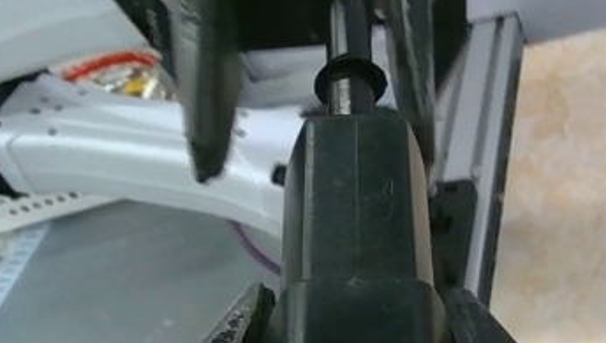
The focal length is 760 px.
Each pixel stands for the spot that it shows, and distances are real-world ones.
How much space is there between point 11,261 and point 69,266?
91mm

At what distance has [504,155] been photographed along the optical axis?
22.33 inches

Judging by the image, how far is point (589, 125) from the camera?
1.773ft

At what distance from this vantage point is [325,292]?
10.7 centimetres

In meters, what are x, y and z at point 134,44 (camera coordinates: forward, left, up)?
(0.368, 0.077, 0.059)

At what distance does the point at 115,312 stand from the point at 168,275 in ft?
0.172

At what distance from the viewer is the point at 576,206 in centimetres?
49.4

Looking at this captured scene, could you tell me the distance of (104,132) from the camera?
0.447 meters

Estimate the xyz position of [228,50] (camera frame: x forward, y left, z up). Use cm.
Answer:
(16.9, 1.5, 2.6)

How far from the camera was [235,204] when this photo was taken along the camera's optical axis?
0.432m

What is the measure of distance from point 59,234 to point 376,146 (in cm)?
69.6

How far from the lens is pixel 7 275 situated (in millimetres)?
766

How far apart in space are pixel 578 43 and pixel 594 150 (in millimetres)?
133

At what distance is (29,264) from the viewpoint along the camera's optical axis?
2.500 ft

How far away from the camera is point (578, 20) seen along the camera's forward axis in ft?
2.182

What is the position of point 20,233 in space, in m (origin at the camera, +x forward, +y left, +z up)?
(0.814, 0.285, -0.064)

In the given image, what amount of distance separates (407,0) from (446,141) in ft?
1.498
